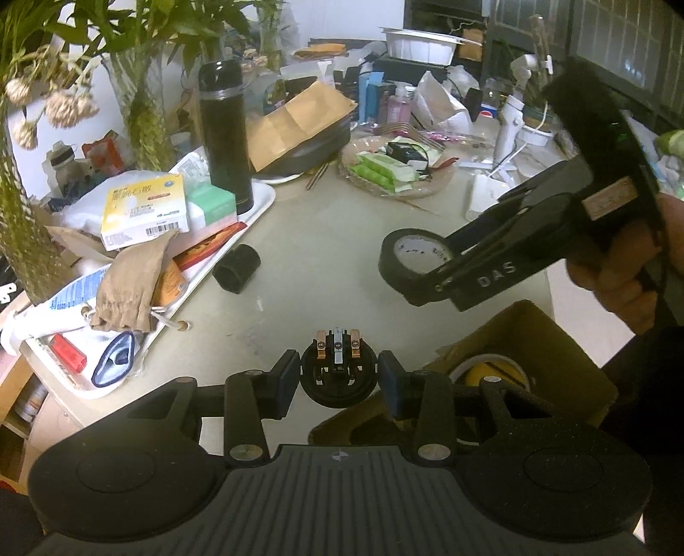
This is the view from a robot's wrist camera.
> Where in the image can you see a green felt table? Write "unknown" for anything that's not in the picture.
unknown
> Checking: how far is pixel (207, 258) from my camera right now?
395 mm
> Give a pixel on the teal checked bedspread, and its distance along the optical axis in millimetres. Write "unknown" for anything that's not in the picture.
unknown
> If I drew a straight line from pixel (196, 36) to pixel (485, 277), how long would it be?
527 mm
